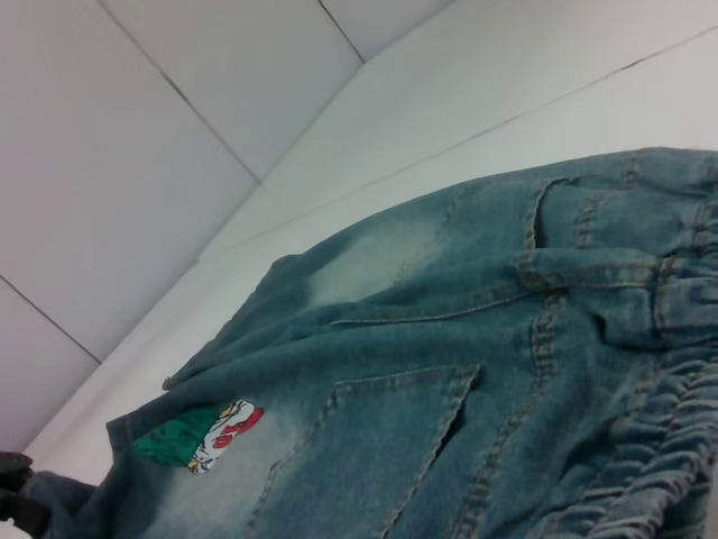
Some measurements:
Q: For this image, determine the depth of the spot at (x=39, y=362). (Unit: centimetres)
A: 90.3 centimetres.
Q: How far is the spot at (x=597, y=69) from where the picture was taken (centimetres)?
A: 55.0 centimetres.
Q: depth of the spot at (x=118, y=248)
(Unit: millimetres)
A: 985 millimetres.
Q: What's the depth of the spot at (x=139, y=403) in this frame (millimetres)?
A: 688 millimetres.
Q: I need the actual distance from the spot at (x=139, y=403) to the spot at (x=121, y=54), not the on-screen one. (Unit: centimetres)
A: 57.4 centimetres.
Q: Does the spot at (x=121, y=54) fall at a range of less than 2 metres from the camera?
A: Yes.
